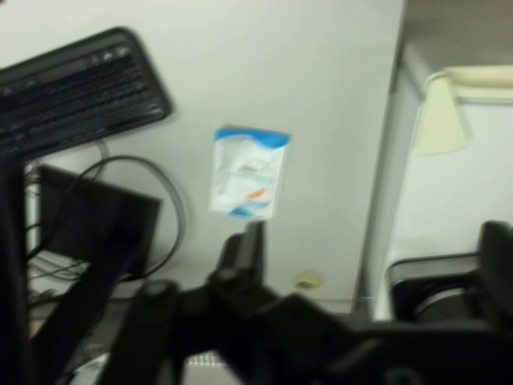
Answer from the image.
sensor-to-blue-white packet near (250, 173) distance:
77.8 centimetres
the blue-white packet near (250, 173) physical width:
13.6 centimetres
